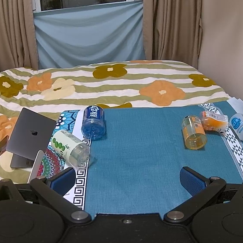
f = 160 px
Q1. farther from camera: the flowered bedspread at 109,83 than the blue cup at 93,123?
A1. Yes

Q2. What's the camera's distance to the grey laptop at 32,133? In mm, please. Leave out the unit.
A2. 672

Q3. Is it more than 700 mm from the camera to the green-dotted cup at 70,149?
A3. No

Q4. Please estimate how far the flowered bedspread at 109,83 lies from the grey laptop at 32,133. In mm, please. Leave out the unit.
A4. 620

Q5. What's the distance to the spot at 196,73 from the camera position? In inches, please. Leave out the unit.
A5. 47.7

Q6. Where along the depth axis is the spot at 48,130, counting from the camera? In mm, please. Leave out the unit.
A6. 754

